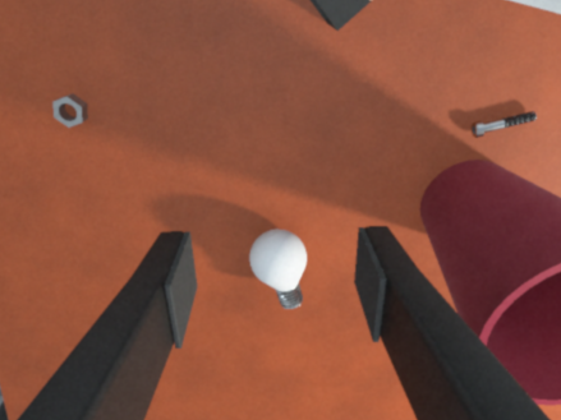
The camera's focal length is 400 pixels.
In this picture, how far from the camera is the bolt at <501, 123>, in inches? About 7.6 in
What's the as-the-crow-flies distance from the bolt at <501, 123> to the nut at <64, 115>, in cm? About 20.8 cm
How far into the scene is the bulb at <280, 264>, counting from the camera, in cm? About 20.3 cm
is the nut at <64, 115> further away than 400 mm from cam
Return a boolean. False
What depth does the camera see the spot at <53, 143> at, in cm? About 20.2 cm
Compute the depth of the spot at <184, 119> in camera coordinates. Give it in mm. About 197 mm
